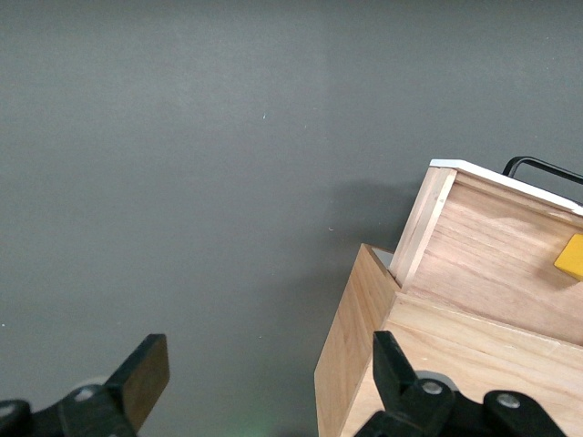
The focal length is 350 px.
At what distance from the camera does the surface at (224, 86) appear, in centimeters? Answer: approximately 52.7 cm
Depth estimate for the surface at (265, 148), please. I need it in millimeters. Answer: approximately 547 mm
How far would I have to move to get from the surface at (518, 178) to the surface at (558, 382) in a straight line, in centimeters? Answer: approximately 30.3 cm
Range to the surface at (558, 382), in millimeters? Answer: approximately 394 mm
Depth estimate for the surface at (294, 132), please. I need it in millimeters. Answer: approximately 541 mm
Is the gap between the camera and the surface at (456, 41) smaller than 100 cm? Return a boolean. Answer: true
